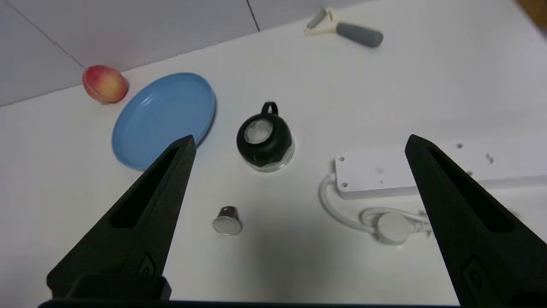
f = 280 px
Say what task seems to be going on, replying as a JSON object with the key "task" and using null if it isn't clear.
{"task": null}
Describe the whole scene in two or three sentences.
A gripper with two dark jaws is over a white surface with several items spread across it. There is a blue plate with a reddish round fruit next to it, a black object with a loop on top, and a small metallic capsule-like item. A white strip with a cord lies on the right, and a tool with a dark grey handle is near the top.
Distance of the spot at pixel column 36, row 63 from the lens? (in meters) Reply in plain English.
I'd estimate 0.589 meters.
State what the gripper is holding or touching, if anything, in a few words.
Nothing, as far as visible.
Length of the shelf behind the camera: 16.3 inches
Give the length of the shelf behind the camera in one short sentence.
The shelf behind the camera is 16.3 inches long.
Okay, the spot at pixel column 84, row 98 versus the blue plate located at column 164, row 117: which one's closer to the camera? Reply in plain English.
Pretty sure it's the blue plate located at column 164, row 117.
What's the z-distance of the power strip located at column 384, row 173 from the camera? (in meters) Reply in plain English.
It's about 0.305 meters away.
